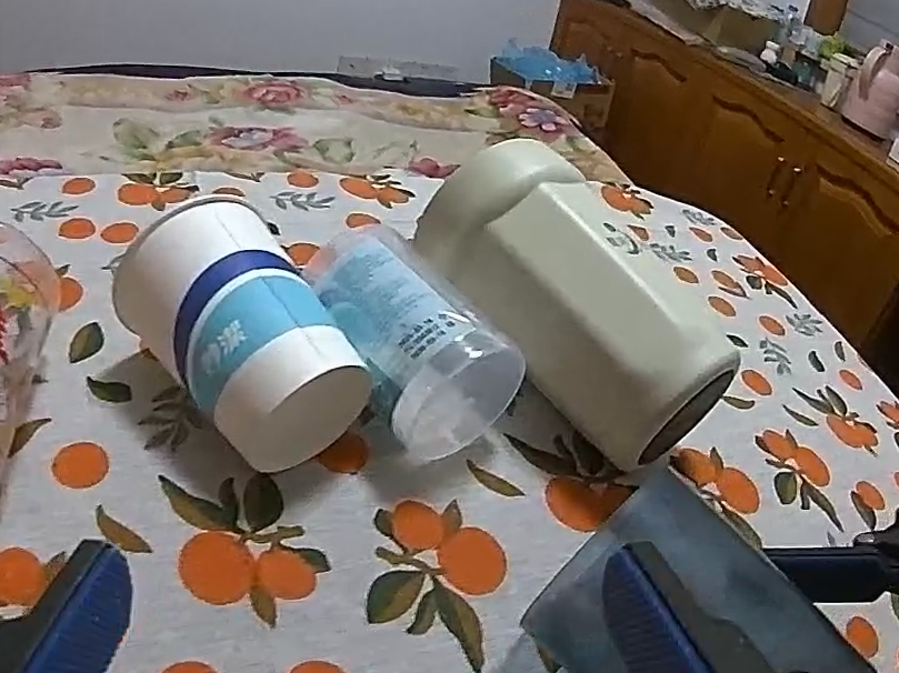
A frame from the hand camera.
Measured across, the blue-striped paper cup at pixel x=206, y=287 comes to 5 centimetres.
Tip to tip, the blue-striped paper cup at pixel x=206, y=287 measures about 10 centimetres.
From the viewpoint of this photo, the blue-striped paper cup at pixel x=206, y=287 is 22 centimetres away.
